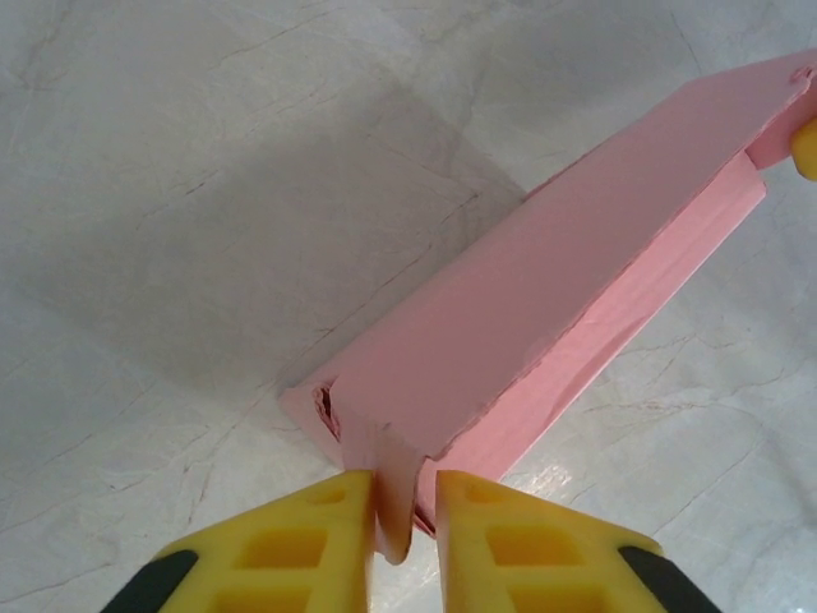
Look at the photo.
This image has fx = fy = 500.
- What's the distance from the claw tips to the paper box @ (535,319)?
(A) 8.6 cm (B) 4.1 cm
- (B)
